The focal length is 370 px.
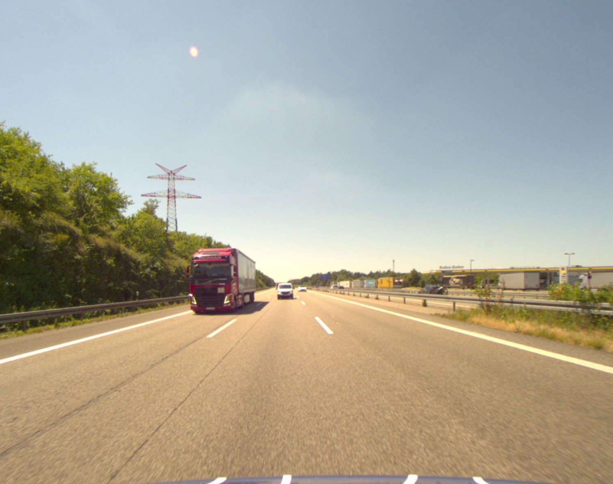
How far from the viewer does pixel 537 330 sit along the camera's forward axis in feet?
34.5

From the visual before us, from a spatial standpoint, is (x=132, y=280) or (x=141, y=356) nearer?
(x=141, y=356)

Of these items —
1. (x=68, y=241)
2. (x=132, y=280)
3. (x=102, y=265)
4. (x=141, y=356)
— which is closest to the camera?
(x=141, y=356)

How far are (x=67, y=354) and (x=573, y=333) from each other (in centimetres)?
1316

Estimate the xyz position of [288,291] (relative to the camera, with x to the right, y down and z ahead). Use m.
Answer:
(-2.14, 5.55, 40.27)

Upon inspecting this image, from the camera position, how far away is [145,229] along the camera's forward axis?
37.7 meters

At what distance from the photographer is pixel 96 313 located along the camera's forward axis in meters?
21.1

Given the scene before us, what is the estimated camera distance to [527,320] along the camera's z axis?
38.7 feet

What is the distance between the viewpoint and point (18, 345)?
34.9ft

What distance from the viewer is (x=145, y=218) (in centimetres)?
3836

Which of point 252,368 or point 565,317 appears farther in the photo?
point 565,317

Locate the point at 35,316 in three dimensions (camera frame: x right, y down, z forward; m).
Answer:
(-10.43, 2.85, 13.40)

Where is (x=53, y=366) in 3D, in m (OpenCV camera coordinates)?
(-5.62, 2.74, 7.60)

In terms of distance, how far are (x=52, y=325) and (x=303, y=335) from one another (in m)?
13.6

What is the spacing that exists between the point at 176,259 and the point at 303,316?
33214mm

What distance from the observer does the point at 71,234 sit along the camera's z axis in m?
23.1

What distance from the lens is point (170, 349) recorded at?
31.3 ft

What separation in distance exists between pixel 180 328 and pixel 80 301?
9312 mm

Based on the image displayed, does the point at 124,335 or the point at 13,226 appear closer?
the point at 124,335

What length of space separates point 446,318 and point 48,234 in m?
20.8

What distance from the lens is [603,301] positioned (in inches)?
392

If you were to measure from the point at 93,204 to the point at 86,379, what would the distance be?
95.2 feet

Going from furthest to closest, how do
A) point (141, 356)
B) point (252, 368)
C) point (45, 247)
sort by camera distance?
point (45, 247)
point (141, 356)
point (252, 368)
